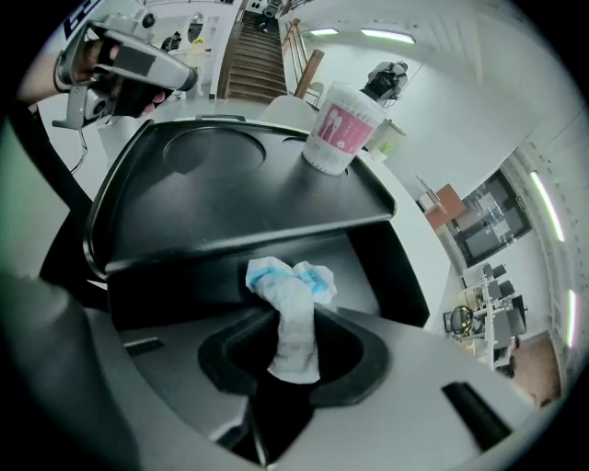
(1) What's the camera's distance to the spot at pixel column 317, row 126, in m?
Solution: Roughly 0.107 metres from the viewpoint.
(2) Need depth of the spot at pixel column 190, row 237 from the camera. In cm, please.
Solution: Looks like 5.7 centimetres.
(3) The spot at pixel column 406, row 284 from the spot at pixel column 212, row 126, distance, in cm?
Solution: About 27.3 centimetres.
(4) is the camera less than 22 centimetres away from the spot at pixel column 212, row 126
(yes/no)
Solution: Yes.
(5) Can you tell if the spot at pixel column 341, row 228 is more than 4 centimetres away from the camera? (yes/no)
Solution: Yes.
